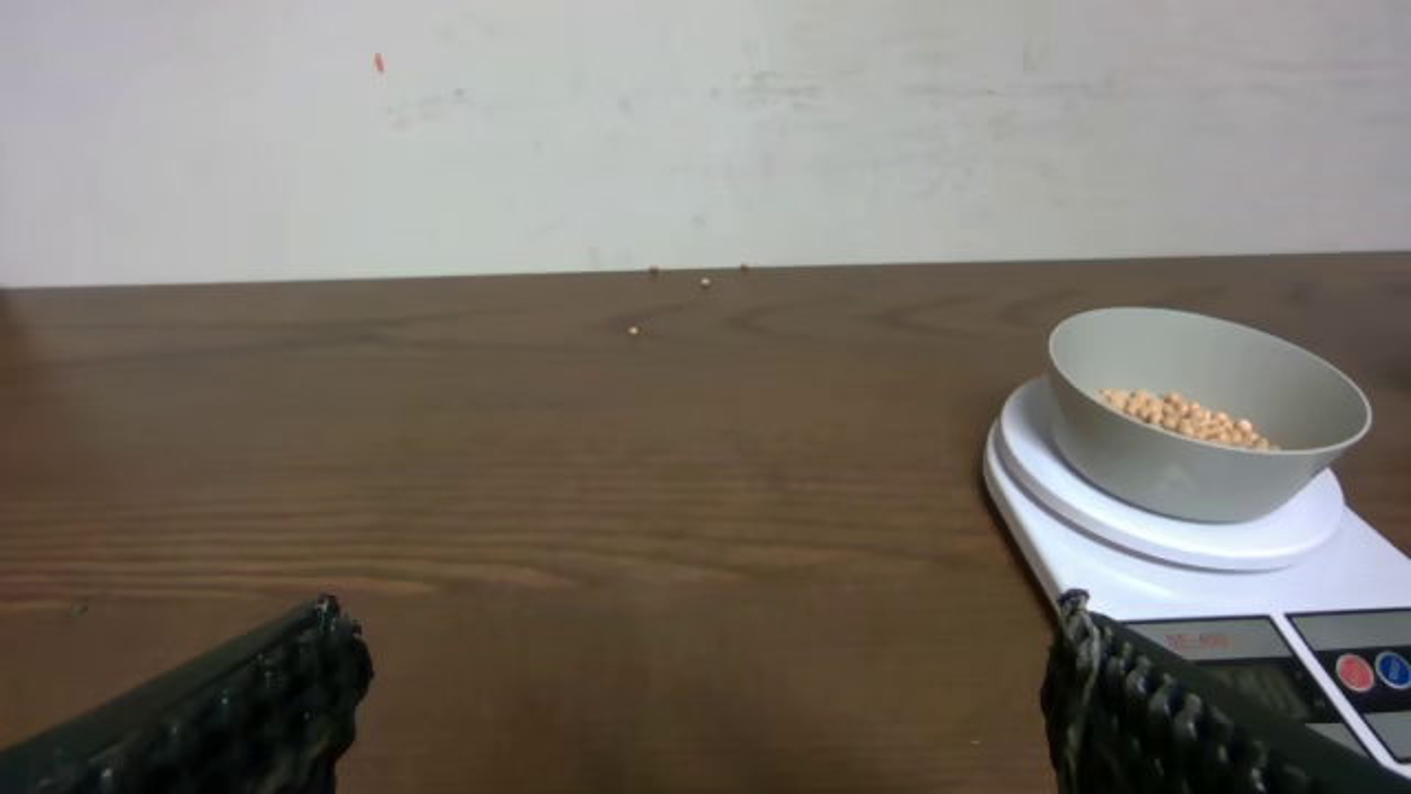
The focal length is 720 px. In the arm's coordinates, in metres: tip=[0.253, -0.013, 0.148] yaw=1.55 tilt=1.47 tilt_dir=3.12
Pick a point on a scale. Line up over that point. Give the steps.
Scale: pixel (1271, 596)
Where the gripper would land: below the image
Offset right in the image ≈ 0.218 m
Offset up in the image ≈ 0.132 m
Image right, in the arm's axes = (cos(yaw), sin(yaw)) = (cos(1.55), sin(1.55)) = (0.021, 1.000)
Image up, in the arm's axes = (-sin(yaw), cos(yaw)) = (-1.000, 0.021)
Move = offset right * image right + offset up * image up = 0.218 * (0.021, 1.000) + 0.132 * (-1.000, 0.021) = (-0.127, 0.221) m
New position = tip + move = (0.253, -0.013) + (-0.127, 0.221) = (0.126, 0.208) m
Distance to move = sqrt((-0.127)^2 + 0.221^2) = 0.255 m
Already lined up (within 0.02 m)? 0.255 >= 0.02, so no
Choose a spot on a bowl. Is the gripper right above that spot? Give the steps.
Bowl: pixel (1162, 351)
Where the gripper would land: below the image
Offset right in the image ≈ 0.222 m
Offset up in the image ≈ 0.247 m
Image right, in the arm's axes = (cos(yaw), sin(yaw)) = (cos(1.55), sin(1.55)) = (0.021, 1.000)
Image up, in the arm's axes = (-sin(yaw), cos(yaw)) = (-1.000, 0.021)
Move = offset right * image right + offset up * image up = 0.222 * (0.021, 1.000) + 0.247 * (-1.000, 0.021) = (-0.242, 0.227) m
New position = tip + move = (0.253, -0.013) + (-0.242, 0.227) = (0.011, 0.214) m
Distance to move = sqrt((-0.242)^2 + 0.227^2) = 0.332 m
Lined up (within 0.02 m)? 0.332 >= 0.02, so no
